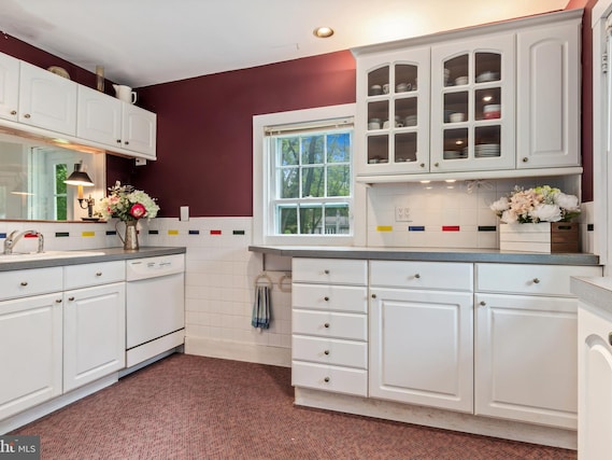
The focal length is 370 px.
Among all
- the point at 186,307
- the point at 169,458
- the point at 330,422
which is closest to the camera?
the point at 169,458

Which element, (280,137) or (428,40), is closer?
(428,40)

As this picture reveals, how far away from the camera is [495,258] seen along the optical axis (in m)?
1.90

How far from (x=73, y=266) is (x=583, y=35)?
3.21 meters

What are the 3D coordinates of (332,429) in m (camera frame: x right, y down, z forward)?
(0.15, 1.10, 2.05)

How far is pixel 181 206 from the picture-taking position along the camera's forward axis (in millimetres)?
3379

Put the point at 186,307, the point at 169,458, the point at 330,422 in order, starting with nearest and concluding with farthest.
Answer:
the point at 169,458 < the point at 330,422 < the point at 186,307

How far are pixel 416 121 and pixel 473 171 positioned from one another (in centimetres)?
47

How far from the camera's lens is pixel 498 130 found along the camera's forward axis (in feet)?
7.14

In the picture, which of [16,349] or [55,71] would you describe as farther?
[55,71]

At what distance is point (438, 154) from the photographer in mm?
2289

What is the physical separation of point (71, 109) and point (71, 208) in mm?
798

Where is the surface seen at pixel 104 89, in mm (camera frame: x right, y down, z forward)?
(-1787, -1243, 3325)

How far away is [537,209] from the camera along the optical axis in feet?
6.49

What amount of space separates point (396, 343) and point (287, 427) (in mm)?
763

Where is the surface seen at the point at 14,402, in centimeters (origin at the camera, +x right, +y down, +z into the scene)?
(-153, 90, 197)

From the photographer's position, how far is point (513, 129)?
2.13m

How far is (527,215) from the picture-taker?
2.02 metres

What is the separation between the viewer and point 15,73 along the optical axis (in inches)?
92.4

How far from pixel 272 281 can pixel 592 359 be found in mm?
2251

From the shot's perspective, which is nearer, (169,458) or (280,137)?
(169,458)

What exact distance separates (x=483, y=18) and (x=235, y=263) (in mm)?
2521

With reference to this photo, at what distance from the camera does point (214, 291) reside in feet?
10.6
